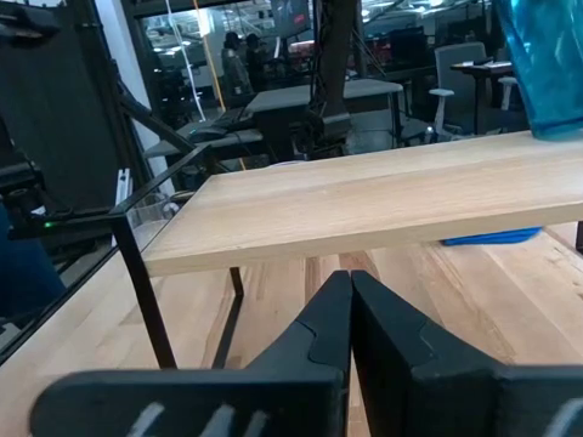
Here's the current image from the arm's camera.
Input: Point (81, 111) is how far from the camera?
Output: 782 millimetres
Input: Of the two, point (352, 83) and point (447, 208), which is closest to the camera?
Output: point (447, 208)
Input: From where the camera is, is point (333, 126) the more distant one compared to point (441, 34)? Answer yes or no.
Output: no
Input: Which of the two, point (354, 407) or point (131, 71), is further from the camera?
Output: point (131, 71)
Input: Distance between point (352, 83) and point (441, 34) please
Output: 2391 millimetres
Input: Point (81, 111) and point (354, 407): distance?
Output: 750 millimetres
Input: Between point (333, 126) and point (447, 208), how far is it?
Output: 479 millimetres
